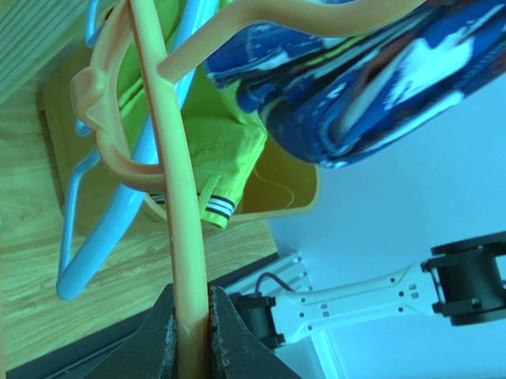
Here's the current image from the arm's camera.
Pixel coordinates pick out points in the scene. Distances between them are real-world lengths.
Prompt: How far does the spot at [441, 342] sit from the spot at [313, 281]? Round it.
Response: 0.24 meters

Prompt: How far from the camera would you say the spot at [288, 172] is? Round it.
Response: 0.87 meters

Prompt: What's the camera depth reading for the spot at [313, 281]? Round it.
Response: 1.01 meters

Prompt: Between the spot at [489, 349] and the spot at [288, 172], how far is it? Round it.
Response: 0.42 meters

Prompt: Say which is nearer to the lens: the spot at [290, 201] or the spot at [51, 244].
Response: the spot at [51, 244]

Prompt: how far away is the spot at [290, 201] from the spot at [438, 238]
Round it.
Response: 0.25 meters

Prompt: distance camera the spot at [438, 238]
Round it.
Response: 0.88 meters

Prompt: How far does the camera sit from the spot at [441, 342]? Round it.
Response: 0.90 meters

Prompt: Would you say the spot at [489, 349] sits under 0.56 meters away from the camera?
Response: no

